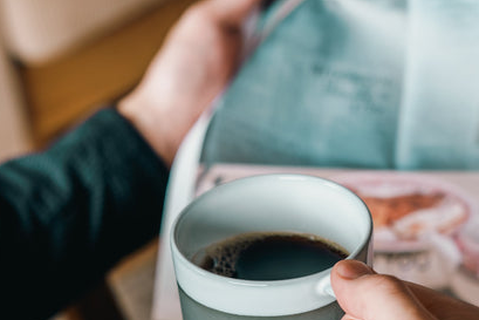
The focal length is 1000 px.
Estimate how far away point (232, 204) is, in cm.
46.5
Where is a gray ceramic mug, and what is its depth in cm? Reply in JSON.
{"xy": [274, 313], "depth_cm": 40.7}
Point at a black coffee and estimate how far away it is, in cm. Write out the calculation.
Location: (269, 256)
Opposite edges: (192, 259), (347, 253)
Size in the image = √((347 − 192)² + (259 − 253)²) = 155 px
Actual size ≈ 6.9 cm
Distance = focal length × actual size / size in the image = 1000 × 6.9 / 155 = 44.5 cm
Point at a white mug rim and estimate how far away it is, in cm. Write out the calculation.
Location: (261, 288)
Opposite edges: (179, 284), (369, 242)
Size in the image = √((369 − 179)² + (284 − 242)²) = 195 px
Actual size ≈ 7.9 cm
Distance = focal length × actual size / size in the image = 1000 × 7.9 / 195 = 40.5 cm
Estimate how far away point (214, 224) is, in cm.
46.2
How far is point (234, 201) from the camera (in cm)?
46.5
